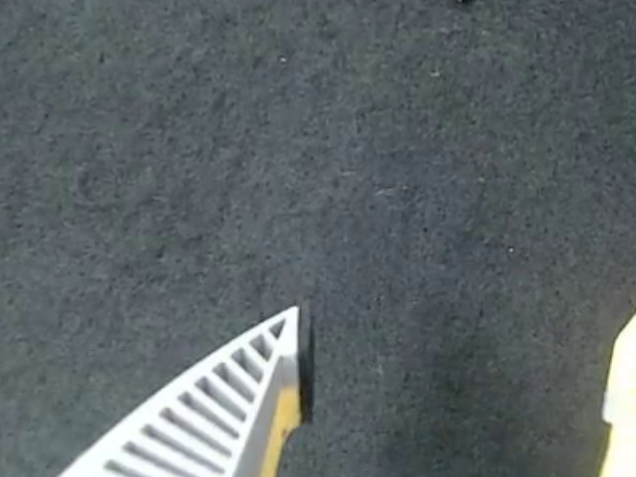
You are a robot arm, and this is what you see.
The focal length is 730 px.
Operator: Please report the distance between the lens and point (42,374). (in cm)
Robot: That's 16.8 centimeters.
Operator: Which is farther away in this picture, point (256,344) or point (110,79)?
Robot: The farther one is point (110,79).
Operator: Report the depth value at point (622,210). (in cm)
Robot: Point (622,210) sits about 16.6 centimeters away.
Operator: Please report the distance between the lens and point (425,231). (in cm)
Robot: Estimated at 16.9 centimeters.
